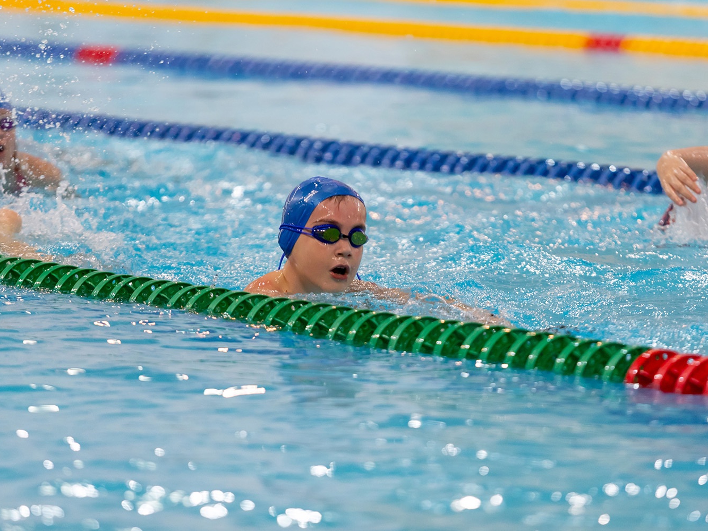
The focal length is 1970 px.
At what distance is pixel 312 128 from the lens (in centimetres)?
1366

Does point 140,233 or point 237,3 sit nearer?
point 140,233

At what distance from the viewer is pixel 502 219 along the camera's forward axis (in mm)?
9157

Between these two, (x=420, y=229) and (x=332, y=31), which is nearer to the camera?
(x=420, y=229)

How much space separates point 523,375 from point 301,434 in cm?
102

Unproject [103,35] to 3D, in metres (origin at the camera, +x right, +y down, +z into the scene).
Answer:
(-2.70, -2.49, 21.25)

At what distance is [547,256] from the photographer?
314 inches

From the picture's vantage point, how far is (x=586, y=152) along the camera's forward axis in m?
12.3

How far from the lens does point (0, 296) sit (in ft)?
20.6

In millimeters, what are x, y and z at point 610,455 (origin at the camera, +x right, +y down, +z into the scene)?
(547, 406, 4204)

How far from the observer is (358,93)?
53.3ft

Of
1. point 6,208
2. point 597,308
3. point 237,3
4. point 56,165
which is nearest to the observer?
point 597,308

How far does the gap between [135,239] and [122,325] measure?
2.70m

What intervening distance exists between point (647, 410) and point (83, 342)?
1.64 m

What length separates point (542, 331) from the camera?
5.86 metres

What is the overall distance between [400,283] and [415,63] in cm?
1145

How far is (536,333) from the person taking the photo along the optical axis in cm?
548

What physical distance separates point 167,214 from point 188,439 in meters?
5.13

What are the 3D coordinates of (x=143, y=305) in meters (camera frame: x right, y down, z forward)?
(-0.67, 0.13, 6.23)

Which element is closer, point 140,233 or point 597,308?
point 597,308

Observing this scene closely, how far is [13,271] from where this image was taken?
665 centimetres

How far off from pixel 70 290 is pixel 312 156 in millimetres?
5259

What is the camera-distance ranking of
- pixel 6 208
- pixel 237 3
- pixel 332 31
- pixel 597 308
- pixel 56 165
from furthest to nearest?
pixel 237 3 > pixel 332 31 > pixel 56 165 > pixel 6 208 > pixel 597 308
